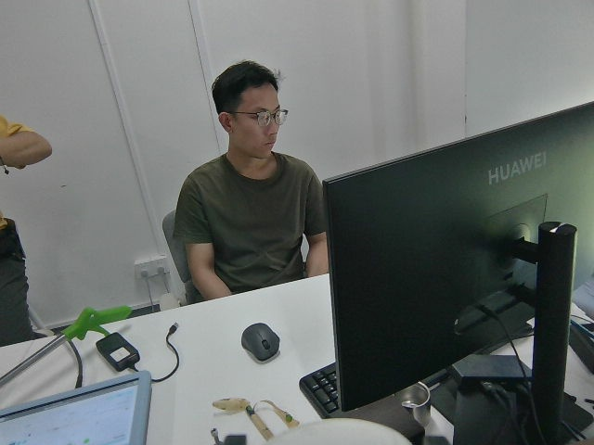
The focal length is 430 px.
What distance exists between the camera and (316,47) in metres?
2.137

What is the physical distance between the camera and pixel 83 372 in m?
0.910

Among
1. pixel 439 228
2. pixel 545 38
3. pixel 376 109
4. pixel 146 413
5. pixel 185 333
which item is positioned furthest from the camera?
pixel 376 109

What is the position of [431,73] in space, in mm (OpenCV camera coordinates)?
(566, -628, 1826)

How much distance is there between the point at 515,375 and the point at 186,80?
1.877 meters

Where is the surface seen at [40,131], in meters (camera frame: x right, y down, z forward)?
(-1.203, -0.420, 1.998)

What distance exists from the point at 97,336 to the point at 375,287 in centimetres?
80.9

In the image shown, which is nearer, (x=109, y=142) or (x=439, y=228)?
(x=439, y=228)

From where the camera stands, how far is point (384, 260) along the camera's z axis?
1.576 ft

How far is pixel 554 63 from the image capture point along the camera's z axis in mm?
1680

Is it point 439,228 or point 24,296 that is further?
point 24,296

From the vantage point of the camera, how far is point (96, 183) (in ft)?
6.983

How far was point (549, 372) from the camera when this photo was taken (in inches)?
21.98

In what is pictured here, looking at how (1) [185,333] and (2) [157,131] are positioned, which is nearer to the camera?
(1) [185,333]

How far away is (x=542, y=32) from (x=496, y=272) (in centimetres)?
147.1

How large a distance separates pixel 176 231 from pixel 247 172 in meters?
0.286

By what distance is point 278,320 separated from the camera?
98.6cm

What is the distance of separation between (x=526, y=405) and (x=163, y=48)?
6.499 ft

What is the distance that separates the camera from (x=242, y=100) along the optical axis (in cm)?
123.2

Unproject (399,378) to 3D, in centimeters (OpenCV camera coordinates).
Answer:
(13.4, 20.8, 56.6)

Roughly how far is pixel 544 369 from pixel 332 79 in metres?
1.891

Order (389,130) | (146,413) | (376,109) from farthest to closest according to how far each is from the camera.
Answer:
1. (376,109)
2. (389,130)
3. (146,413)

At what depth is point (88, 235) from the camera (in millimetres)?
2208
